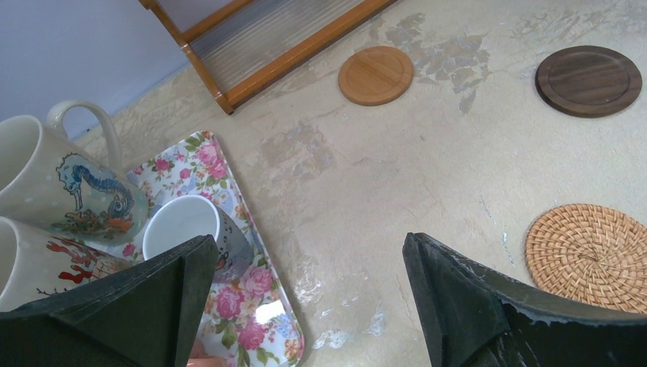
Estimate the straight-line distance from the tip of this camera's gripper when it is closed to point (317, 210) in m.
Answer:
0.19

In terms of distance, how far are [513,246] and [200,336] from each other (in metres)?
0.30

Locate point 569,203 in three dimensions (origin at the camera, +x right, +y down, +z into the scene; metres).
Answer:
(0.213, 0.015, 0.287)

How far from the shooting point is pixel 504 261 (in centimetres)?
28.0

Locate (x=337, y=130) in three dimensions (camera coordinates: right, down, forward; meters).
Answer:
(0.011, -0.065, 0.380)

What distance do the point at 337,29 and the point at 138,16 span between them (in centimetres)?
27.8

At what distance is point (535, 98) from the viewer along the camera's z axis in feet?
1.11

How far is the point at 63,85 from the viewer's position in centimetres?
46.1

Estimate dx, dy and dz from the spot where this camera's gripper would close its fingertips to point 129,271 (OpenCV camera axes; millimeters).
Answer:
(-52, 0, -51)

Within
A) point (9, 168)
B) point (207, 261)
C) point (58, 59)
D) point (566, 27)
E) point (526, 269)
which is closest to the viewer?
point (207, 261)

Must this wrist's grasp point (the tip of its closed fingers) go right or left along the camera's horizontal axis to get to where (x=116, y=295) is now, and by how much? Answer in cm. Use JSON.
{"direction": "left", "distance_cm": 4.4}

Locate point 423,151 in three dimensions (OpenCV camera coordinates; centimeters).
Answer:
(9.9, -3.6, 34.3)

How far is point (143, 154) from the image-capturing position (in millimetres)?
438

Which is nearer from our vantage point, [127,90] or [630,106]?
[630,106]

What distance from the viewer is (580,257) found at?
26.3cm

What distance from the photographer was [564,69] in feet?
1.11

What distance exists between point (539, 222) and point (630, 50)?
22.1cm

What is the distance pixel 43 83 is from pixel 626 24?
2.362 ft

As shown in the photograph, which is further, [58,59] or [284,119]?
[58,59]

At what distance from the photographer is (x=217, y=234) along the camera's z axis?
251 mm

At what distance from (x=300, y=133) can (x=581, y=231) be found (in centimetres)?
29.0

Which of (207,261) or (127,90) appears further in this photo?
(127,90)

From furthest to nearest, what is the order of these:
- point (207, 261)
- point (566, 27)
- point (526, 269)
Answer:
point (566, 27), point (526, 269), point (207, 261)

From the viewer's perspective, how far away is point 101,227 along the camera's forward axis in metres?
0.34

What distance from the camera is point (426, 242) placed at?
0.13m

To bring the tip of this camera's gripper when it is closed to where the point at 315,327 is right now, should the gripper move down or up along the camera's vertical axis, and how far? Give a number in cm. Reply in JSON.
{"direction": "down", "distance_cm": 10.1}
